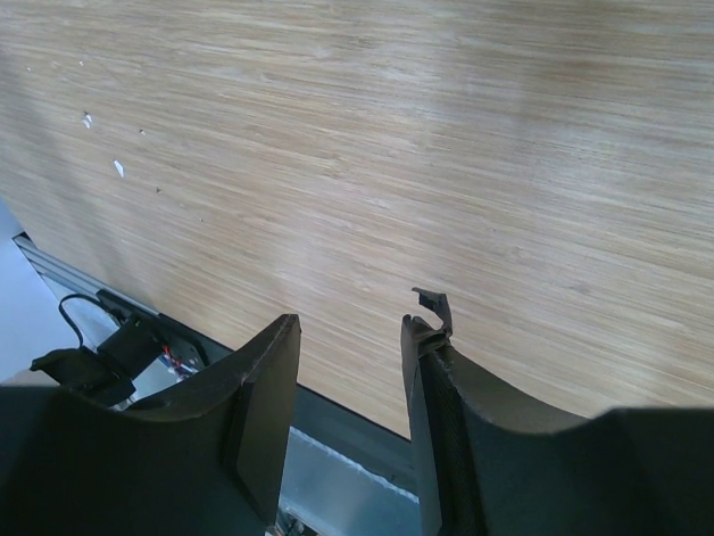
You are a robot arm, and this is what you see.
Please determine whether the surface at <567, 21> is closer to the camera than the surface at <679, 277>. Yes or no? Yes.
Give the depth of the surface at <176, 320> relative to the camera. Use centimeters. 54.4 centimetres.
What's the distance between the surface at <563, 108> and the surface at <213, 453> (centimeters)? 17.0 centimetres.
Give me the depth of the surface at <213, 453>. Use centimeters. 6.2 centimetres.
What's the range from the camera to the surface at <340, 330> (centimeters)? 35.8 centimetres.
From the camera, how far is the surface at <481, 253> (centimeters)? 23.4 centimetres.
Camera-to-surface at <563, 108> range (centimeters)? 16.9 centimetres.
